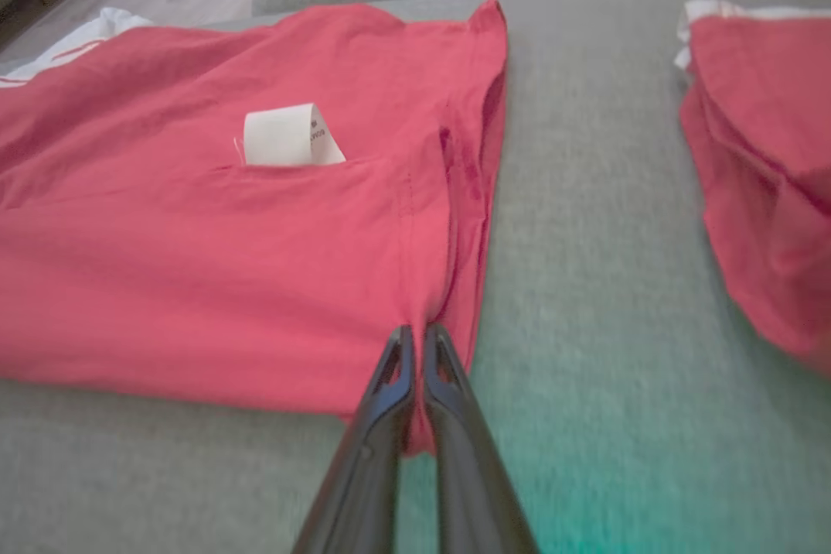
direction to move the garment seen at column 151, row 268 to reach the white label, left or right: right
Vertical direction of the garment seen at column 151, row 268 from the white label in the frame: down
